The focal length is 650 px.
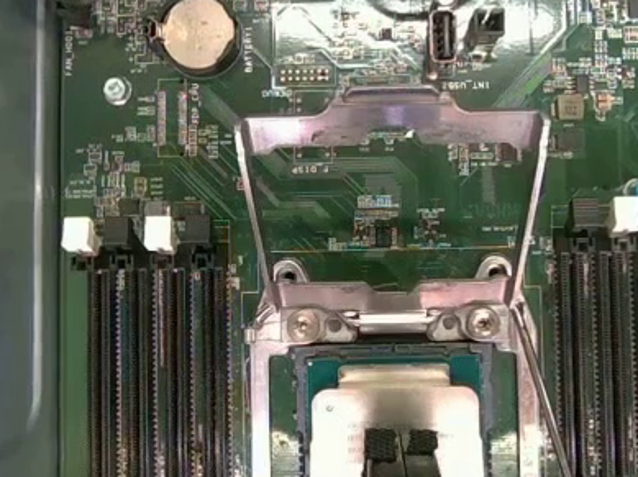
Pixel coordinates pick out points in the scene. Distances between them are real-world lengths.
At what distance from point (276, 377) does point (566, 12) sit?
0.126 metres

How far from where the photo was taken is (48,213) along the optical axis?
17.9cm

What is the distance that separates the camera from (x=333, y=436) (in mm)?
167

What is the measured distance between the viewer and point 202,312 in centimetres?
17.7

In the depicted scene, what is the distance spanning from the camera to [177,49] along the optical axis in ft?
0.575

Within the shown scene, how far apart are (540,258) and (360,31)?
0.078 metres

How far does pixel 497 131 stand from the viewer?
163 mm

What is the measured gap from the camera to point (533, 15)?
0.171m

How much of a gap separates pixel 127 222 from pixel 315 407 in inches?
2.60

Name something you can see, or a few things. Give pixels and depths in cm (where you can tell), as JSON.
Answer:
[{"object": "cpu cover", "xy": [392, 122], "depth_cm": 16.9}, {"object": "thin wire locking lever", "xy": [551, 420]}]

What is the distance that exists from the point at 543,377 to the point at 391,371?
1.60 inches

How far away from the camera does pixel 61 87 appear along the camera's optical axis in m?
0.183

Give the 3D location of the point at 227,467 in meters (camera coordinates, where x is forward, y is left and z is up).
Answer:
(0.177, 0.024, -0.061)

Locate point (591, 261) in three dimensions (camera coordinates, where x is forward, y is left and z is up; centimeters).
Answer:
(16.6, -7.1, -0.6)

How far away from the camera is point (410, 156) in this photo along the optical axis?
0.174m
